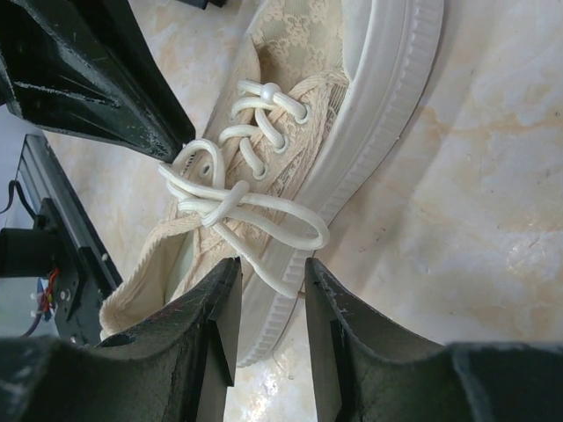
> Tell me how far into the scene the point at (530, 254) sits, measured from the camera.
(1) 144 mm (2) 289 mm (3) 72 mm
(1) 144 mm
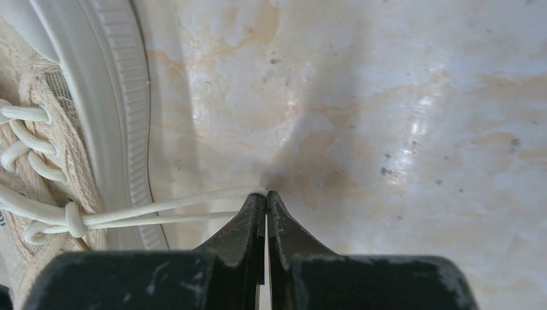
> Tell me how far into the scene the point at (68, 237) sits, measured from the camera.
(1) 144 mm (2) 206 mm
(1) 144 mm
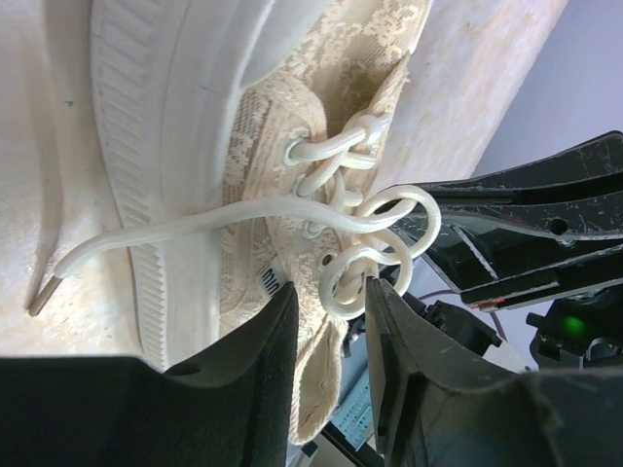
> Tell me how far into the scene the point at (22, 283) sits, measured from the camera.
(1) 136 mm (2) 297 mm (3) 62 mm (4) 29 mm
(1) 136 mm
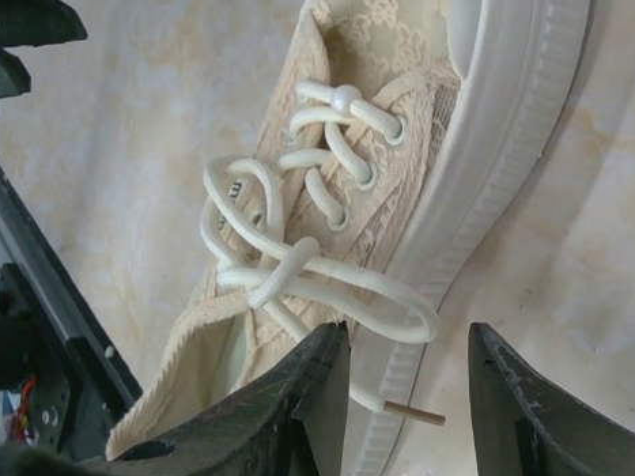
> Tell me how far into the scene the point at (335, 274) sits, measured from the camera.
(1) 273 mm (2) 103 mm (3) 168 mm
(3) 168 mm
